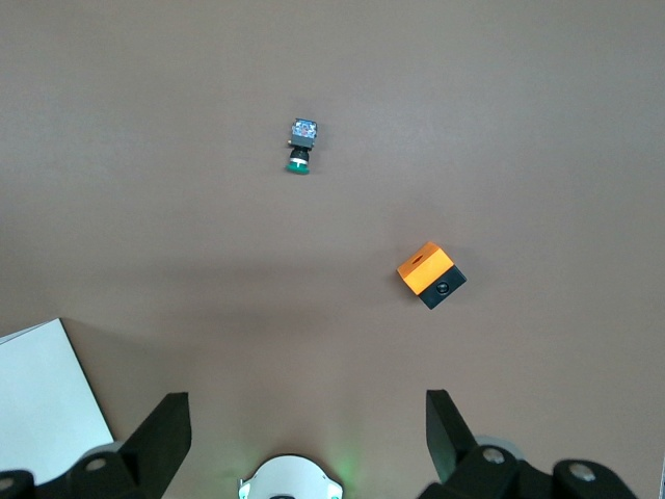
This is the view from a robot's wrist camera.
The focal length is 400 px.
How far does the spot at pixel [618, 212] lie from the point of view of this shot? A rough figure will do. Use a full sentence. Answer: In camera coordinates, the spot at pixel [618, 212] has a depth of 0.65 metres.
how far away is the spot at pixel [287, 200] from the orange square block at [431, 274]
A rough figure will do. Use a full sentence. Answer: The spot at pixel [287, 200] lies at a distance from the orange square block at [431, 274] of about 0.26 metres.
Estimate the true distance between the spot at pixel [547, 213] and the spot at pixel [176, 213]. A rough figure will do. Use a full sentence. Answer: The actual distance between the spot at pixel [547, 213] and the spot at pixel [176, 213] is close to 0.61 metres.
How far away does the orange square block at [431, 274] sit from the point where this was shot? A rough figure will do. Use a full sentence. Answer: The distance between the camera and the orange square block at [431, 274] comes out to 0.59 metres.
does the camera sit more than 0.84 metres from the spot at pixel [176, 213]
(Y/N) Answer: N
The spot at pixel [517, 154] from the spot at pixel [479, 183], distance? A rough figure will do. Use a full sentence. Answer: A straight line from the spot at pixel [517, 154] to the spot at pixel [479, 183] would be 0.07 metres long.
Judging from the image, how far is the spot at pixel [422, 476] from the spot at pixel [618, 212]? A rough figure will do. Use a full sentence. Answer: Going straight from the spot at pixel [422, 476] to the spot at pixel [618, 212] covers 0.57 metres.
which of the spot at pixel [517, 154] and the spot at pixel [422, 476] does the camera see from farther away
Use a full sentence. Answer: Of the spot at pixel [517, 154] and the spot at pixel [422, 476], the camera is farther from the spot at pixel [422, 476].
